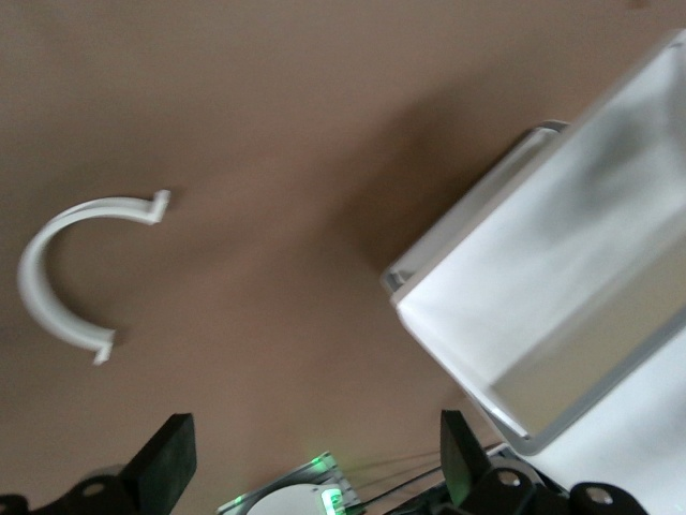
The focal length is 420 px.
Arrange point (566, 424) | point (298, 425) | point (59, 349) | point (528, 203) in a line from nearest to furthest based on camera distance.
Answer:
point (566, 424)
point (528, 203)
point (59, 349)
point (298, 425)

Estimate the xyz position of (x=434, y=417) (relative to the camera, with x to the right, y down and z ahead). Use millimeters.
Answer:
(152, 268, 713)

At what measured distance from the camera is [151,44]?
0.344 meters

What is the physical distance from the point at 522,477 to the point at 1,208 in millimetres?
445

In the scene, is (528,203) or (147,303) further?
(147,303)

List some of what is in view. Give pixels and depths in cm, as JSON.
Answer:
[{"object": "drawer", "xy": [556, 280], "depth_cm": 36.1}]

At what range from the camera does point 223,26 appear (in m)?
0.354

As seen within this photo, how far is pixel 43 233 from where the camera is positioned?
37.3 centimetres

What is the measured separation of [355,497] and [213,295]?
501mm

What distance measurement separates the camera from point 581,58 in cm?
48.2

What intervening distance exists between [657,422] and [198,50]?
47.5 centimetres

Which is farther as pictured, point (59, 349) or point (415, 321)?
point (59, 349)

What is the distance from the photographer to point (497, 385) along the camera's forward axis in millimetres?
354

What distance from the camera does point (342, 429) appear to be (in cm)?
64.7

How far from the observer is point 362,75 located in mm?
411

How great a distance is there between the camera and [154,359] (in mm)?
482

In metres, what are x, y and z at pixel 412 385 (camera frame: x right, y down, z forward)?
(0.104, 0.194, 0.653)

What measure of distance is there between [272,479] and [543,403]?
1.591ft
